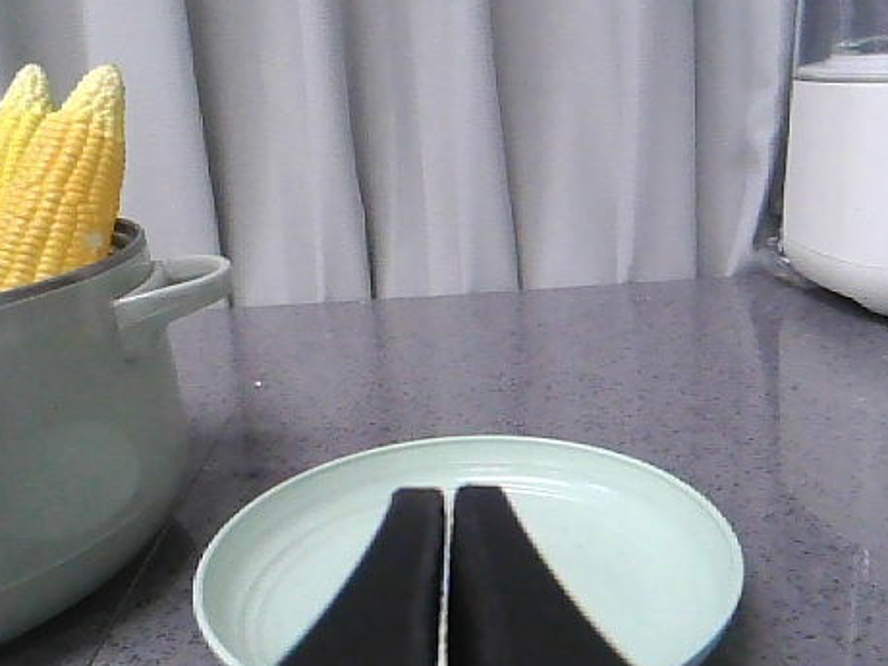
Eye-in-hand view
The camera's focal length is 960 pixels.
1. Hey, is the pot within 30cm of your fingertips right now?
Yes.
